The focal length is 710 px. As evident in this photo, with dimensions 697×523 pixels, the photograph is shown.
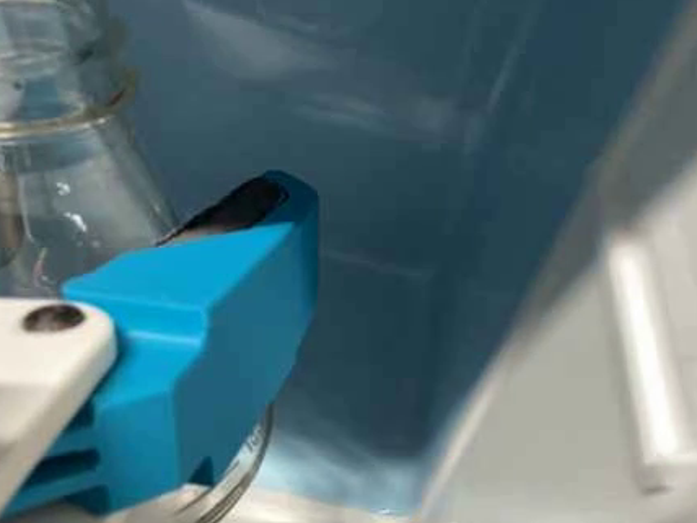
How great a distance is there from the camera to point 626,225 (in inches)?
5.09

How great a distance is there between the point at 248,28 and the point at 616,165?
0.565ft

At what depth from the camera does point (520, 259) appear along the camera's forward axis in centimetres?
19.9

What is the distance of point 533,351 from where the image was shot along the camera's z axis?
16.7 cm

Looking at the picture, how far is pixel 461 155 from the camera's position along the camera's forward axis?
0.952 ft

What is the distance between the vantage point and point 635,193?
0.424 ft

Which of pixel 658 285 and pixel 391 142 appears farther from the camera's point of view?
pixel 391 142

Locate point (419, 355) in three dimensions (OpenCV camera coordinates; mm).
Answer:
(30, 40, 295)

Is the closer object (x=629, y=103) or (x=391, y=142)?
(x=629, y=103)

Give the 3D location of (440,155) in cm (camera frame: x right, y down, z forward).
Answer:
(3.8, -4.3, 29.2)

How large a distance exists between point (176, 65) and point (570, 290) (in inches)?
7.62

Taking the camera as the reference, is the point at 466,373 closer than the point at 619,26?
No

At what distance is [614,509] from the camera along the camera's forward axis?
0.110m

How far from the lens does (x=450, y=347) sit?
266mm

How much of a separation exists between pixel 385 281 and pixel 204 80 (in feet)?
0.373

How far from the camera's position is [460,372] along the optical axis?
0.237 metres

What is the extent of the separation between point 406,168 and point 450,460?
12.8cm
